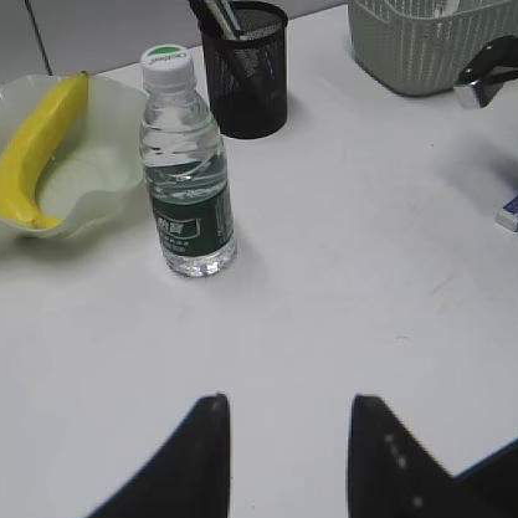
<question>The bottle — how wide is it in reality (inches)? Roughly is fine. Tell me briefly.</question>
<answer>Just about 2 in.</answer>
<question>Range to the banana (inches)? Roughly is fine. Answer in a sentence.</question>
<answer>That's 21 in.</answer>
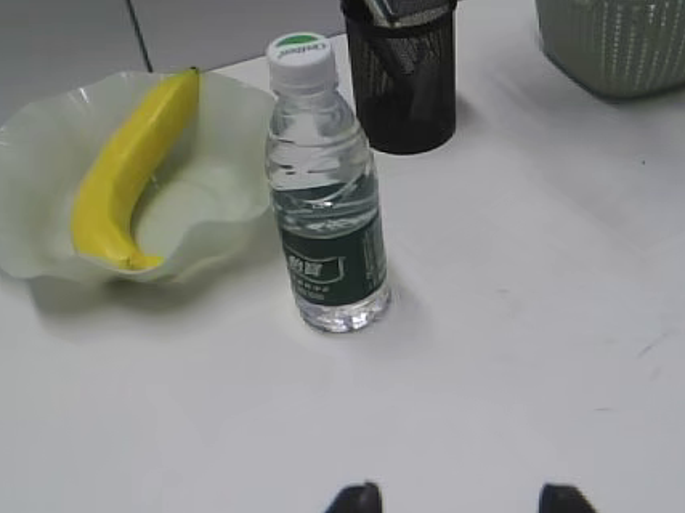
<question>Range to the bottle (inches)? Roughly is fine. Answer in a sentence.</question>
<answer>That's 16 in.</answer>
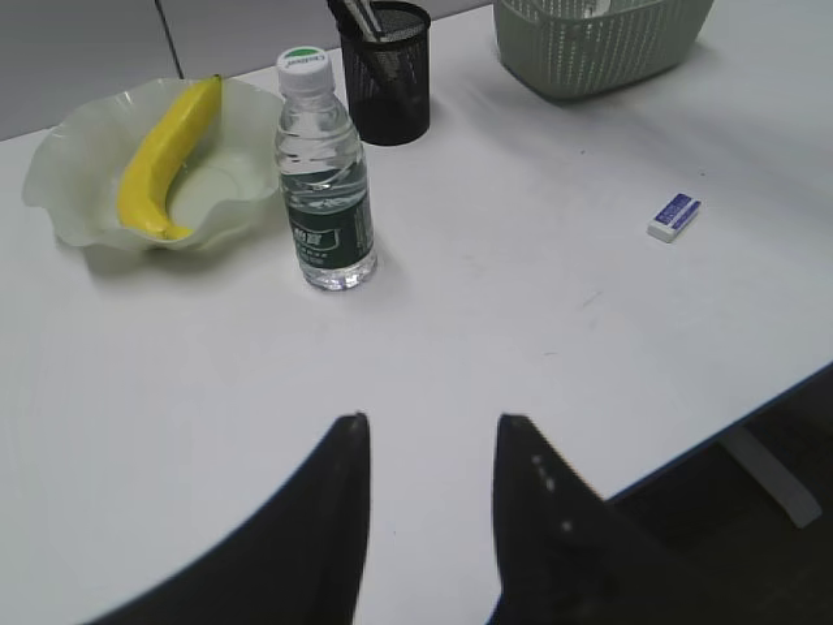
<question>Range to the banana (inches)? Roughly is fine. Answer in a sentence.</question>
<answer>That's 22 in.</answer>
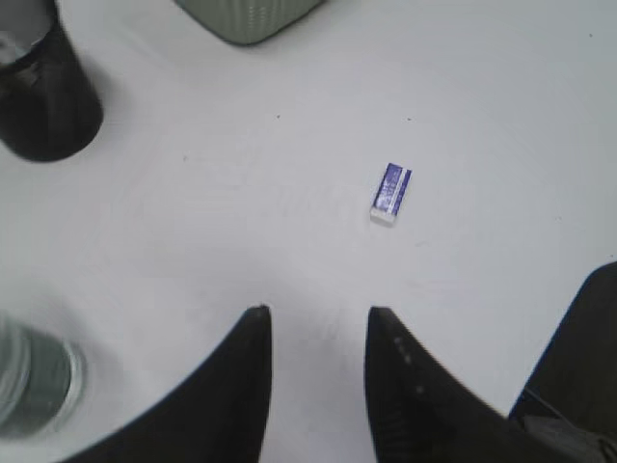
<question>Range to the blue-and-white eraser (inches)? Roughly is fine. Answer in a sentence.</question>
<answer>That's 14 in.</answer>
